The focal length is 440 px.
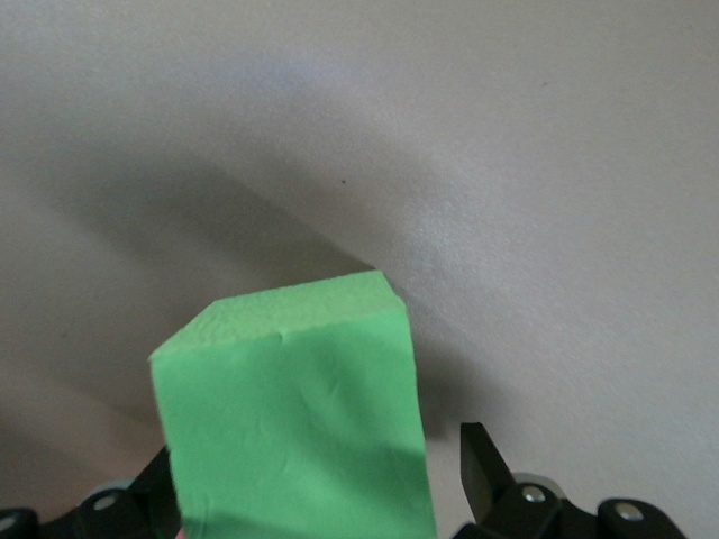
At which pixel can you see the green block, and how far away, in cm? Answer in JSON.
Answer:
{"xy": [292, 417], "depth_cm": 9.6}

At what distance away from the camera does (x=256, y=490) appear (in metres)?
0.097

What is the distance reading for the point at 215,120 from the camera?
14.5cm

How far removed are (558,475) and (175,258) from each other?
0.167m

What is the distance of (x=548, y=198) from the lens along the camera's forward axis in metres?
0.155

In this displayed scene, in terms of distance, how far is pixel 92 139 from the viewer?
143 millimetres

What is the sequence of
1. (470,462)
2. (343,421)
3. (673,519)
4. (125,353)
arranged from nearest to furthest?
(343,421) < (470,462) < (125,353) < (673,519)

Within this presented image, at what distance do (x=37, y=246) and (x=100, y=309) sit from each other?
0.029 metres

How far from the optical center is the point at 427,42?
5.71 inches

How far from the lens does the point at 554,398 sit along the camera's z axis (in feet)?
0.543

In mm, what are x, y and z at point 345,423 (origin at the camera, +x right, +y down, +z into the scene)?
(-4, 34, 97)

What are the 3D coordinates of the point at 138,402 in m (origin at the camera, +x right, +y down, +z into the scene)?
(-0.081, 0.048, 0.156)

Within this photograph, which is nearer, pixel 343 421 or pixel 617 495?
pixel 343 421

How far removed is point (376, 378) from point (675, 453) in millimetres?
151

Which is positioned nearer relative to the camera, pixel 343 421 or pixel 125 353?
pixel 343 421

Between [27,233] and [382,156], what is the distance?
0.124 metres

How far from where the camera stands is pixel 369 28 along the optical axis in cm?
14.3

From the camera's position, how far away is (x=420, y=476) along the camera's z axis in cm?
10.0
